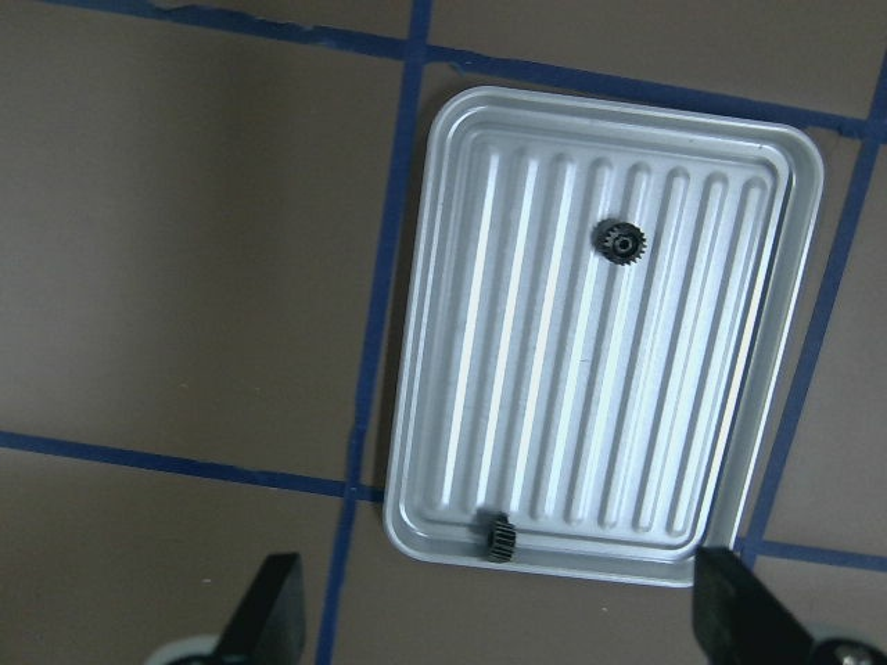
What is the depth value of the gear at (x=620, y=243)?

It's roughly 337 millimetres from the lens.

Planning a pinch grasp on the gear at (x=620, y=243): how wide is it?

26 millimetres wide.

